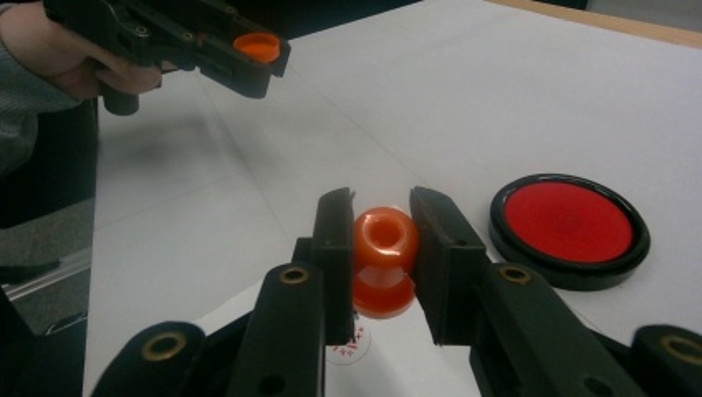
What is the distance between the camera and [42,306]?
0.99 metres

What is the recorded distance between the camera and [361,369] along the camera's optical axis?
0.15m

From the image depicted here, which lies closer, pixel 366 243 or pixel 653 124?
pixel 366 243

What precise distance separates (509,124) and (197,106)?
10.99 inches

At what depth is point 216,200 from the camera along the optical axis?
0.786 ft

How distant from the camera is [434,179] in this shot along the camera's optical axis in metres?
0.23

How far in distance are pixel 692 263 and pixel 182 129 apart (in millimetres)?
354

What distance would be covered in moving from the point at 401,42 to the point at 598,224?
1.021ft

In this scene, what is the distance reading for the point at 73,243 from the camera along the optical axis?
1157mm

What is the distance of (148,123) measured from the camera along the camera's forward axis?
0.33 metres

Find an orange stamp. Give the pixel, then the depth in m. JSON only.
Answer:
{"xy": [384, 262], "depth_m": 0.081}

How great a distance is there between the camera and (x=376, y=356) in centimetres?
15.0

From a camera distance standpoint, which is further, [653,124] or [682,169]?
[653,124]

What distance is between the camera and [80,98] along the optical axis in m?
0.25

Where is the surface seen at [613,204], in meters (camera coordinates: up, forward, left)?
(-0.003, 0.179, -0.132)

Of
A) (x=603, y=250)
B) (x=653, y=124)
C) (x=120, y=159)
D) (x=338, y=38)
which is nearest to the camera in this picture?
(x=603, y=250)

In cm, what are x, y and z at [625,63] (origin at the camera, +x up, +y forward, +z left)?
(11.8, 31.2, -24.0)

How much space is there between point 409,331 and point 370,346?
0.02m
